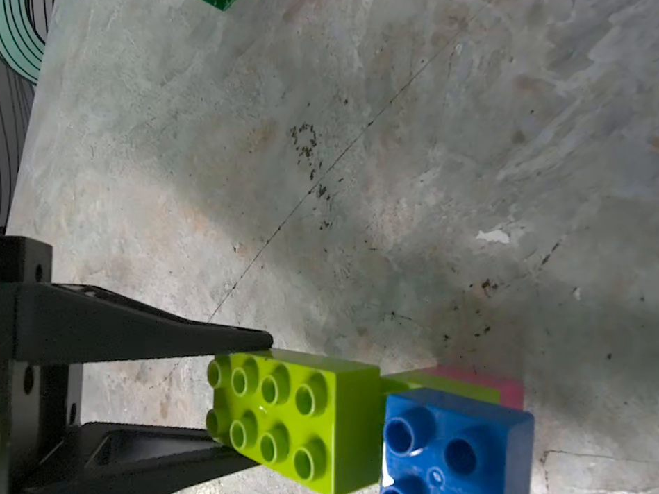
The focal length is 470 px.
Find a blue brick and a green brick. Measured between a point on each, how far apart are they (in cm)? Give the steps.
Blue brick: at (456, 470), depth ≈ 10.7 cm
Green brick: at (299, 406), depth ≈ 13.4 cm
Difference in the image plane ≈ 3.6 cm
Depth difference = 13.4 - 10.7 = 2.7 cm
Distance = √(difference in the image plane² + depth difference²) = √(3.6² + 2.7²) = 4.5 cm
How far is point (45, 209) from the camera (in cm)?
48.7
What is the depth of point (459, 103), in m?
0.178
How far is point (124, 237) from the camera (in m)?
0.357
